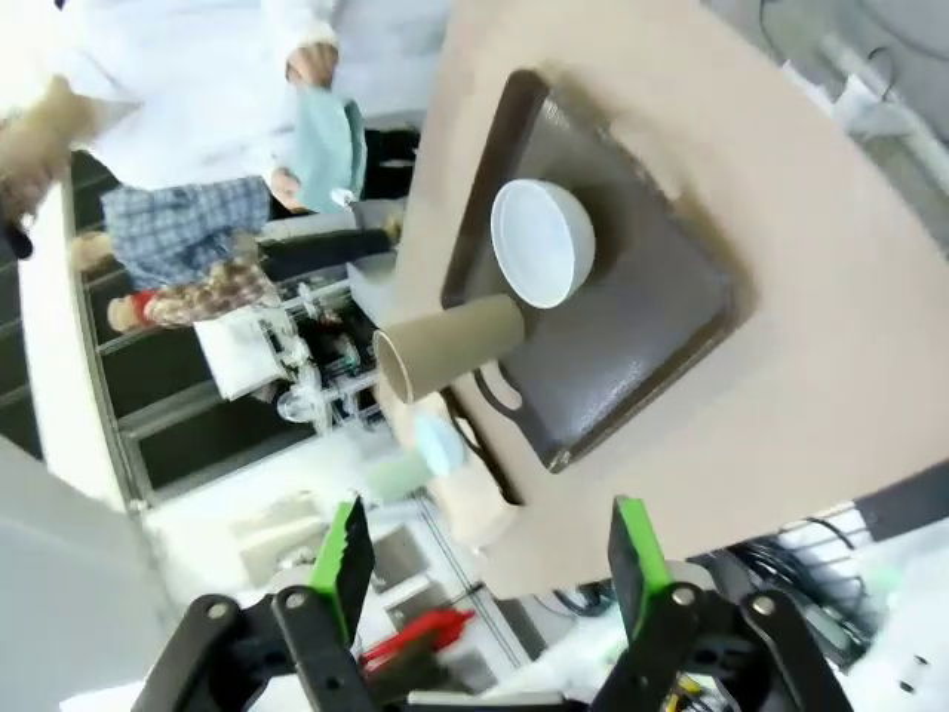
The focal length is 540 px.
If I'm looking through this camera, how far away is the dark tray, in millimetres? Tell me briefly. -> Around 455 mm.
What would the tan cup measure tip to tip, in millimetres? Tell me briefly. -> Looks like 177 mm.
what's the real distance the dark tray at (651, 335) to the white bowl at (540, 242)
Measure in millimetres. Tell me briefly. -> About 137 mm apart.
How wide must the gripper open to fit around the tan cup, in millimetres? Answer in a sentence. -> I'd estimate 72 mm.
